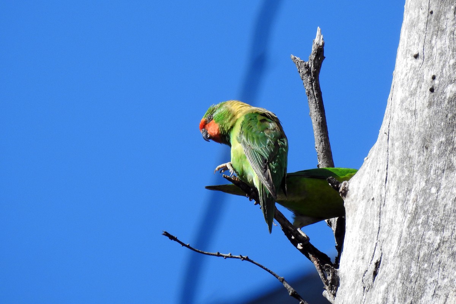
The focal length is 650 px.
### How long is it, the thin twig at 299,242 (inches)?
approximately 6.9 inches

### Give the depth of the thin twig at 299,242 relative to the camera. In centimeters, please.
approximately 73.5 centimeters

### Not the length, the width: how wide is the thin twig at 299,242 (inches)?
approximately 0.7 inches

